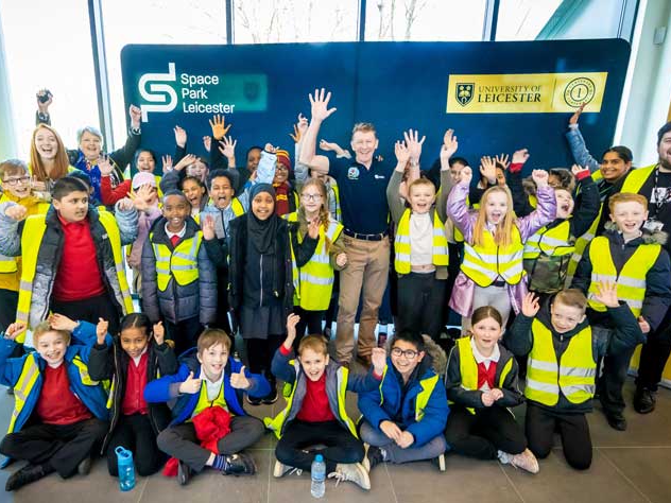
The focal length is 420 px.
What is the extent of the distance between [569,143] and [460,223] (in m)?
1.67

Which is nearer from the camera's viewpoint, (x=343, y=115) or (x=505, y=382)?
(x=505, y=382)

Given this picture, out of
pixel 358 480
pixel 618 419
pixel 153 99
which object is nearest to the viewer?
pixel 358 480

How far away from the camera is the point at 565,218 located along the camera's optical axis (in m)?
2.98

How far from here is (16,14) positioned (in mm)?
3933

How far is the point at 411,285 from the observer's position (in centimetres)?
308

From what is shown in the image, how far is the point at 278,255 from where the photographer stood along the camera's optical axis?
267cm

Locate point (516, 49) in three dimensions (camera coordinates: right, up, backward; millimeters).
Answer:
(1497, 1691, -3634)

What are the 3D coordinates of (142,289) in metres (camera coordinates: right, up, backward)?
(-1.25, -0.24, -2.61)

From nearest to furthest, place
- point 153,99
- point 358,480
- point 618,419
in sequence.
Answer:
point 358,480, point 618,419, point 153,99

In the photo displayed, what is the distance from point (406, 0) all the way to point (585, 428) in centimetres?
382

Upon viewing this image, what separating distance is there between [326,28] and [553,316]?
317cm

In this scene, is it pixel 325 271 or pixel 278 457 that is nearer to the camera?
pixel 278 457

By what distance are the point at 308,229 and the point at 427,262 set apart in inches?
35.7

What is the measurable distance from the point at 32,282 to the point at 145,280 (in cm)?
61

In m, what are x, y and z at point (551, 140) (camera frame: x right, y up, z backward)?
(1.88, 0.97, -3.84)

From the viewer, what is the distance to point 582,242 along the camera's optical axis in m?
3.28

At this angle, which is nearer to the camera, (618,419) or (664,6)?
(618,419)

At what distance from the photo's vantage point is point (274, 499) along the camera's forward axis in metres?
2.03

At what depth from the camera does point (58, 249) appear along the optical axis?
7.28 feet

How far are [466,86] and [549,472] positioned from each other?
115 inches

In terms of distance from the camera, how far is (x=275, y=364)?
2308 mm

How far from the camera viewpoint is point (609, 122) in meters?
3.82
